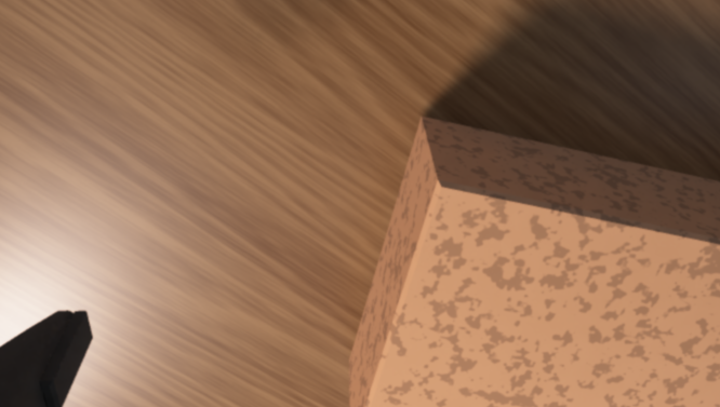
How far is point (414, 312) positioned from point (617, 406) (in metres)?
0.047

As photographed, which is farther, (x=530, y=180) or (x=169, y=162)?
(x=169, y=162)

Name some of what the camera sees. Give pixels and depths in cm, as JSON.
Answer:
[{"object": "box", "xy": [569, 308], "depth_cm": 13.9}]

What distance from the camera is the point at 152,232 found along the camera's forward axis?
16.5cm

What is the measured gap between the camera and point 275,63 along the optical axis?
5.83 inches

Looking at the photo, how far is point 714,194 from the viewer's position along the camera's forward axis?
0.503 ft

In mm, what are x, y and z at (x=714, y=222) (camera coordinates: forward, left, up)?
(140, -65, -4)

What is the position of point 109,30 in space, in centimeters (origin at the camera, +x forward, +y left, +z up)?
(14.4, 4.7, 3.2)

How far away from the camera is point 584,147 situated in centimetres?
15.8

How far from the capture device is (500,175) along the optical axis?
5.33 inches

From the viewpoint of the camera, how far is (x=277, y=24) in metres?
0.144

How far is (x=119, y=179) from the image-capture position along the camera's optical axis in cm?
15.9

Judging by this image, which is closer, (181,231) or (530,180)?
(530,180)

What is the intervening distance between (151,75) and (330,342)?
7.4 centimetres

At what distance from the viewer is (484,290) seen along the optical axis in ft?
0.449
